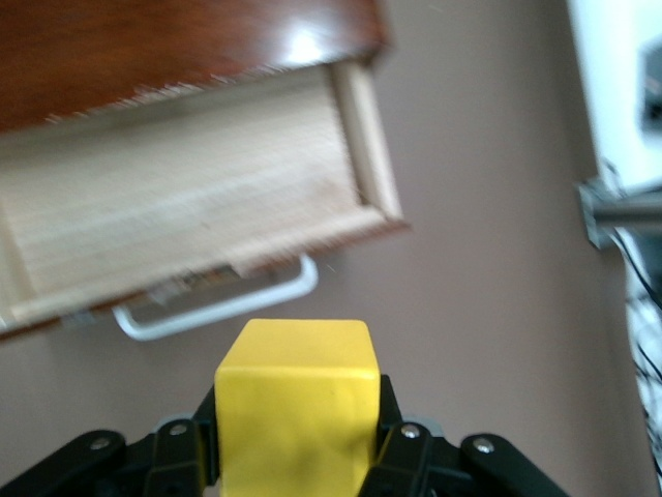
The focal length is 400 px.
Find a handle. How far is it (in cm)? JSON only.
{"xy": [288, 290], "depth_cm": 50.6}
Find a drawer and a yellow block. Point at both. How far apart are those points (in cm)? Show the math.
Drawer: pixel (253, 173), depth: about 36.1 cm
Yellow block: pixel (297, 382), depth: about 12.4 cm
Difference in the image plane: about 12.6 cm
Depth difference = 36.1 - 12.4 = 23.7 cm
Total distance = sqrt(difference in the image plane^2 + depth difference^2) = sqrt(12.6^2 + 23.7^2) = 26.8 cm
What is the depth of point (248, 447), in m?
0.125
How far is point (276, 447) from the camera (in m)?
0.126
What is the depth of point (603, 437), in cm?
60.9
